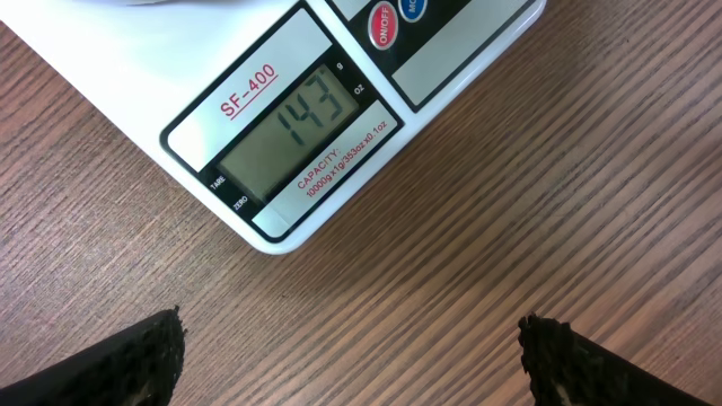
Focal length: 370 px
In your own frame, how far and which ways do you need to move to touch the display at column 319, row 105?
A. left 1.5 centimeters; down 4.6 centimeters; forward 6.1 centimeters
B. left 1.5 centimeters; up 4.6 centimeters; forward 6.1 centimeters
-> B.
